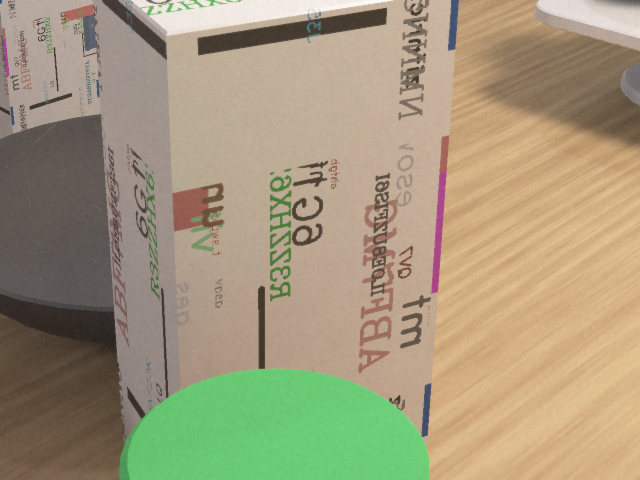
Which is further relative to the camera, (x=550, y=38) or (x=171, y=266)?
(x=550, y=38)

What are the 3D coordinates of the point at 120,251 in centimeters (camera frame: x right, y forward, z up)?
(-6.5, 43.1, -0.4)

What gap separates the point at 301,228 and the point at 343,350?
0.167ft

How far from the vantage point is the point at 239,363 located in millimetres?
411

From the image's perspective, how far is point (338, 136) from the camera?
1.279 feet

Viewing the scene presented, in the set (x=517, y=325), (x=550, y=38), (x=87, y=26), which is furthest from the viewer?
(x=550, y=38)

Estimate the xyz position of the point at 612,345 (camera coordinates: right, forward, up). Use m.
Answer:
(0.119, 0.542, -0.043)

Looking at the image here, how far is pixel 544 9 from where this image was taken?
70.6cm

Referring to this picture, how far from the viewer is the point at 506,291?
578 mm

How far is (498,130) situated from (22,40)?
0.257m

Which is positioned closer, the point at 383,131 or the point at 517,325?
the point at 383,131

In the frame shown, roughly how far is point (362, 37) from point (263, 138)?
0.132 ft

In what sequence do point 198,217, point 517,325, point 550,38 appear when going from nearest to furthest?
point 198,217
point 517,325
point 550,38

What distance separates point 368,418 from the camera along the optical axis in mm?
333

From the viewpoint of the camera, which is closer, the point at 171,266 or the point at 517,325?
the point at 171,266

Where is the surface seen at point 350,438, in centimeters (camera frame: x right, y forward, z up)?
(0.7, 32.6, -4.9)

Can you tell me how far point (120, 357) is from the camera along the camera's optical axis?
1.508ft

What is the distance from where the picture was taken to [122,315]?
0.446 m

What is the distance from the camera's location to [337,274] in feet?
1.356

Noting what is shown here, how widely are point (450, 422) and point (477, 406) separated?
1.5 cm

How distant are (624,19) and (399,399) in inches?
12.75

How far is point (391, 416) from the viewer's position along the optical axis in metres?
0.334

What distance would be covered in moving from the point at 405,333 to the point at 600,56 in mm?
439
